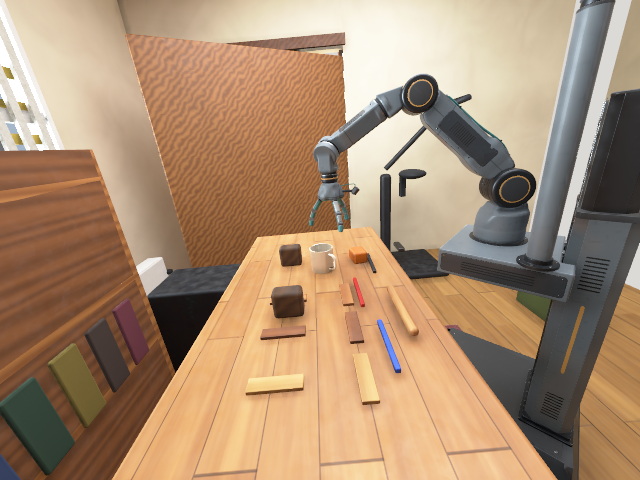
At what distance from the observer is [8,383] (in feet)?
2.162

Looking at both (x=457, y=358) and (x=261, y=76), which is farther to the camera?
(x=261, y=76)

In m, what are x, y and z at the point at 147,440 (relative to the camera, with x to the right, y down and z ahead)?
(-0.310, 0.361, 0.461)

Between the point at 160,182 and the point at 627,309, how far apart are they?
3.726m

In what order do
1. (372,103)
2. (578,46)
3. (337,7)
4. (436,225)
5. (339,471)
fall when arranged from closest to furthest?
(339,471)
(578,46)
(372,103)
(337,7)
(436,225)

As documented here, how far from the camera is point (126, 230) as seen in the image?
1.920 metres

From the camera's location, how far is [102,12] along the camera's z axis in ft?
6.170

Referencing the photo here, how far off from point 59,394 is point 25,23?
1.866 m

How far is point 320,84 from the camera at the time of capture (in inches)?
86.03

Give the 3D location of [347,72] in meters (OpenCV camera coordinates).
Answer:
(0.242, -1.473, 2.255)

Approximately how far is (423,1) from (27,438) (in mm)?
3284

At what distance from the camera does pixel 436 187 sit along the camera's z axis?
262.7 centimetres

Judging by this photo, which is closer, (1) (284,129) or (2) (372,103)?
(2) (372,103)

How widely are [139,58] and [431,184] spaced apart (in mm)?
2527

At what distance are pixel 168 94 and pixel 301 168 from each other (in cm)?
107.4

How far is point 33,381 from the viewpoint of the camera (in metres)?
0.706

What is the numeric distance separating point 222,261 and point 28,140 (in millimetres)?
1260

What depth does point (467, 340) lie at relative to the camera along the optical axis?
1.227m

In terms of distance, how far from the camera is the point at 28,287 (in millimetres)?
723

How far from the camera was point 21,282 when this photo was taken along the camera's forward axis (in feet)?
2.321

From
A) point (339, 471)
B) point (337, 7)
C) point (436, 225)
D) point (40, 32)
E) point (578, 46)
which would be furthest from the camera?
point (436, 225)

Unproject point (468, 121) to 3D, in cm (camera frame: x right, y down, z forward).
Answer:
(42.6, -34.0, 73.5)

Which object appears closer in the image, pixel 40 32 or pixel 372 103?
pixel 372 103
